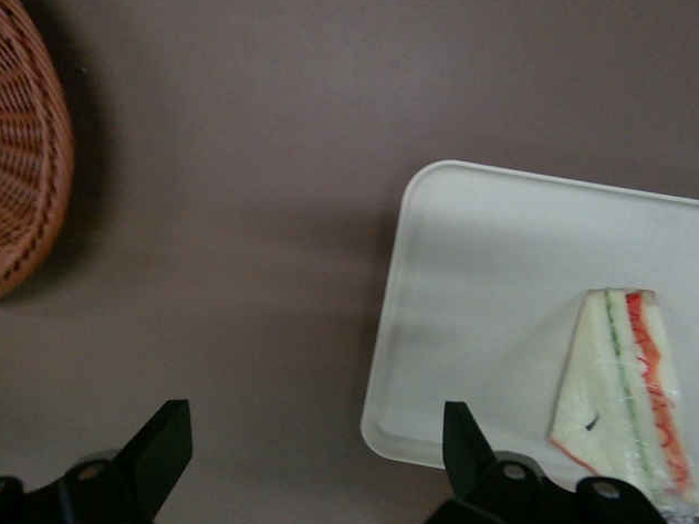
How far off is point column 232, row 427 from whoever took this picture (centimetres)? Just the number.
40.1
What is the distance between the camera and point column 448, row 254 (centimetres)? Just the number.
33.6
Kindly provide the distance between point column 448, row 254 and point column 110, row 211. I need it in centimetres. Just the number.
27.7
